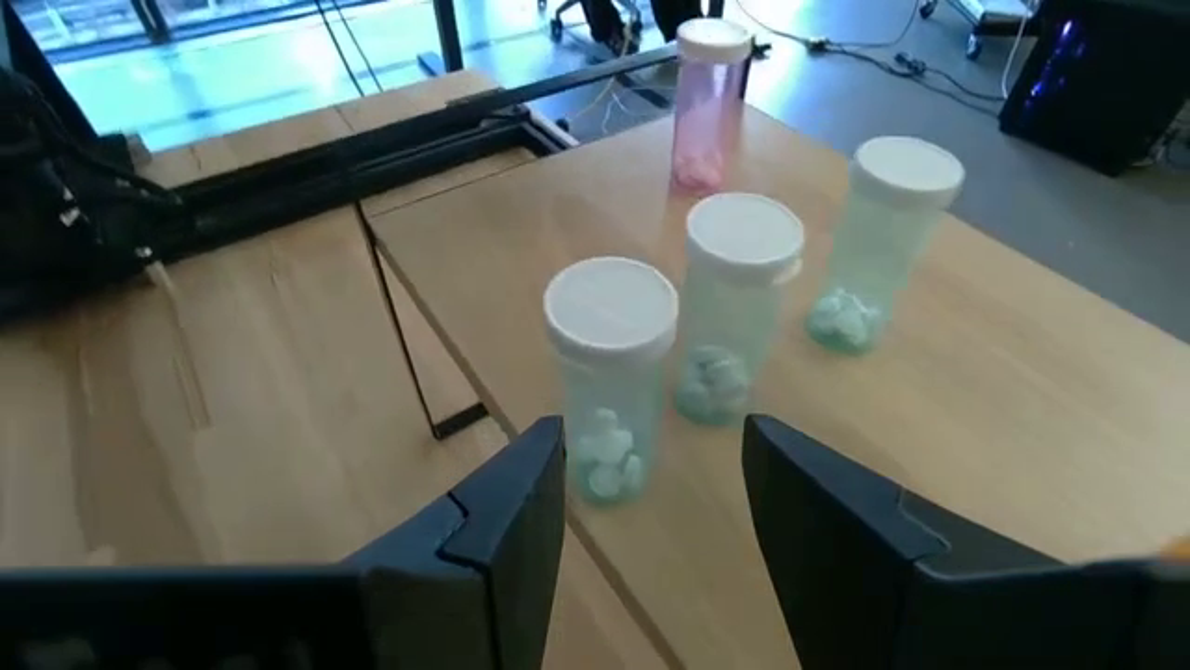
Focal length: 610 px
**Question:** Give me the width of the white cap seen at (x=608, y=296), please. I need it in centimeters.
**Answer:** 2.5 cm

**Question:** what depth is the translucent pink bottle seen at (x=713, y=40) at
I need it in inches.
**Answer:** 8.2 in

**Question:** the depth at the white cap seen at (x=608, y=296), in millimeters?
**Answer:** 120 mm

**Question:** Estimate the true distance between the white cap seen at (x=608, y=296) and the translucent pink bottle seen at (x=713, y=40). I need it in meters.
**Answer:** 0.135 m

